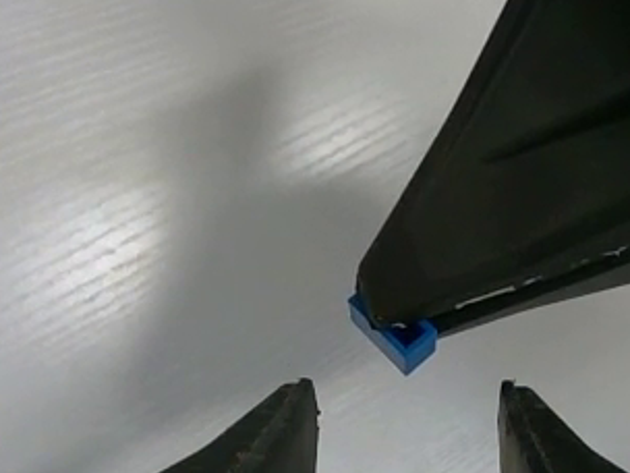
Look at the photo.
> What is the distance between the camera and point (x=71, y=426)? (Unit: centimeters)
28.0
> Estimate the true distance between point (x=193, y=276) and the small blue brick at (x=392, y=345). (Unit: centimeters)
16.5
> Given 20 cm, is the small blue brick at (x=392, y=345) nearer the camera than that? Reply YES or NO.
YES
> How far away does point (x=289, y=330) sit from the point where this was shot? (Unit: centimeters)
31.3
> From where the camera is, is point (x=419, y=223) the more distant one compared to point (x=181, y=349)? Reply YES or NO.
NO
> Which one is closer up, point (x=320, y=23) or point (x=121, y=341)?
point (x=121, y=341)
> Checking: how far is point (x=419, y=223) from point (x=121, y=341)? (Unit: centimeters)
16.9
